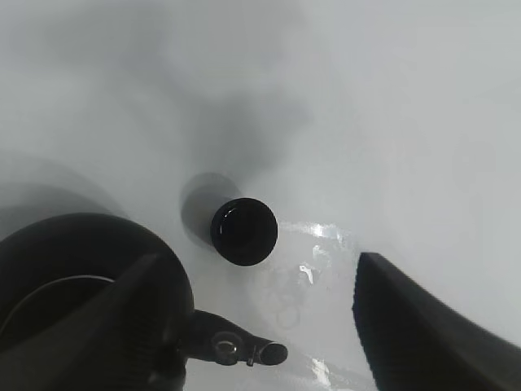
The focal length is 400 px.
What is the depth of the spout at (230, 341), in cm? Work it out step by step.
True span ≈ 6.3 cm
Edge pixels: (185, 332), (287, 353)
Span in pixels = √((287 - 185)² + (353 - 332)²) = 104 px
Distance from the camera = focal length × true span / span in pixels = 400 × 6.3 / 104 = 24.2 cm
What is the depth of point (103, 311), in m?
0.08
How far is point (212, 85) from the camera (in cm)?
33.1
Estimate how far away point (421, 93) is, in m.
0.41
